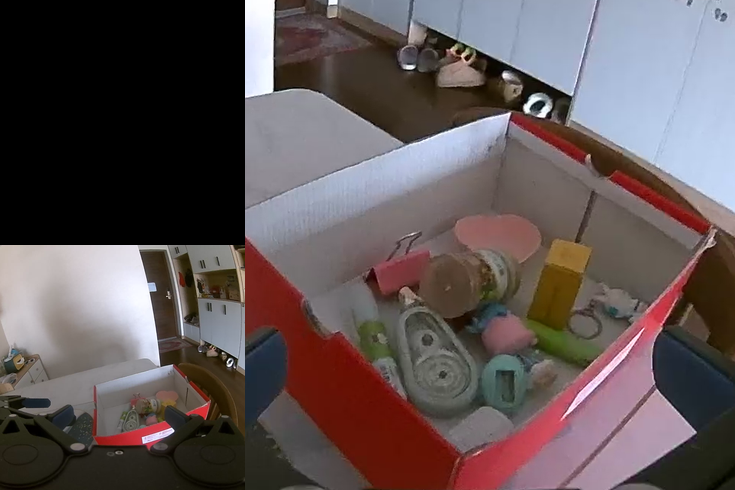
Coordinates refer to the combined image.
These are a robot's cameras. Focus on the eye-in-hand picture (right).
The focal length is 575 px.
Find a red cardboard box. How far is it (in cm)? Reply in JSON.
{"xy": [340, 374], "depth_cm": 28.4}
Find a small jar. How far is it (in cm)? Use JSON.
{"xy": [470, 282], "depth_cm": 39.0}
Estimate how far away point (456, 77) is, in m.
2.488
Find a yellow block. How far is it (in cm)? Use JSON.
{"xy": [558, 282], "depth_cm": 40.4}
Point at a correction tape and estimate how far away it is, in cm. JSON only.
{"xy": [432, 359], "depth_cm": 37.7}
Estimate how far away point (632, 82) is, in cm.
199.5
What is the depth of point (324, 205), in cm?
39.9
